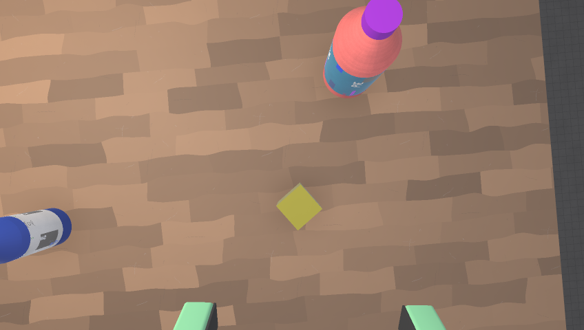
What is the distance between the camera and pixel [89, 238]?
38.8 centimetres

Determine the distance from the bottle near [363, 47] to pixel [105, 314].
45.4 centimetres

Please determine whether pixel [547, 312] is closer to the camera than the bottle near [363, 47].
no

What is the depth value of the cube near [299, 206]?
34.8 centimetres

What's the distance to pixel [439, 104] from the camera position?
38.6 centimetres

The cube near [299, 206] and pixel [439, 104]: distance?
23.1 centimetres

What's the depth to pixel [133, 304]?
38.8 centimetres

